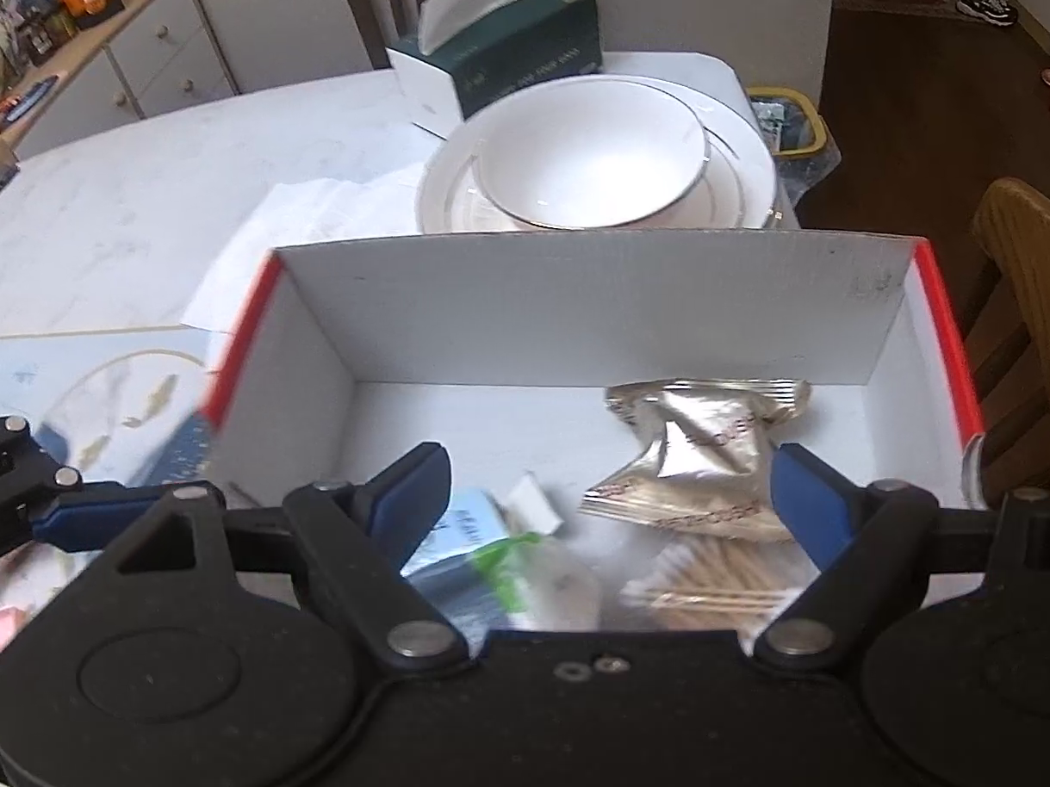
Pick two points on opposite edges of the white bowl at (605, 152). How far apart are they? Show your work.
True size ≈ 11.6 cm
Edges: (475, 160), (707, 146)
Apparent size = √((707 − 475)² + (160 − 146)²) = 232 px
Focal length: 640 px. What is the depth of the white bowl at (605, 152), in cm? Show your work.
Depth = focal length × true size / apparent size = 640 × 11.6 / 232 = 32.0 cm
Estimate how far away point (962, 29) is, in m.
2.030
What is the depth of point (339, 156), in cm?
47.8
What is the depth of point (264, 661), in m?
0.048
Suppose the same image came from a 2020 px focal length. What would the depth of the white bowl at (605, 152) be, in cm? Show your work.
Depth = focal length × true size / apparent size = 2020 × 11.6 / 232 = 101.0 cm
